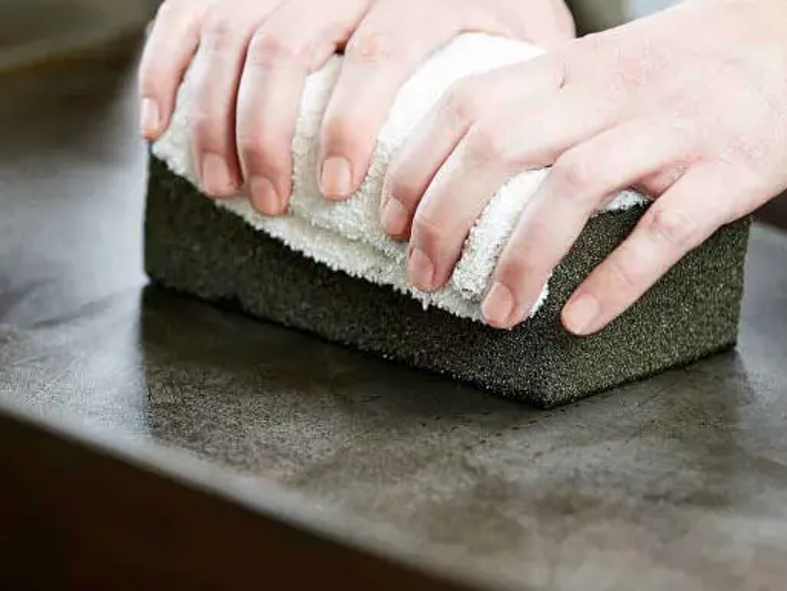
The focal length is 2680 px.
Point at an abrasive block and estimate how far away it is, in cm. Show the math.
Position in the image: (434, 332)
Opposite edges: (144, 258), (734, 341)
Size in the image = √((734 - 144)² + (341 - 258)²) = 596 px
Actual size ≈ 19.5 cm
Depth = focal length × actual size / size in the image = 2680 × 19.5 / 596 = 87.7 cm
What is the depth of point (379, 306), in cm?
87.9
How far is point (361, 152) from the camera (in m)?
0.858
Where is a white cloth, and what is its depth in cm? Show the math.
Position in the image: (361, 214)
Opposite edges: (154, 154), (642, 200)
Size in the image = √((642 - 154)² + (200 - 154)²) = 490 px
Actual size ≈ 16.0 cm
Depth = focal length × actual size / size in the image = 2680 × 16.0 / 490 = 87.5 cm
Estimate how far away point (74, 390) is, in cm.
83.2
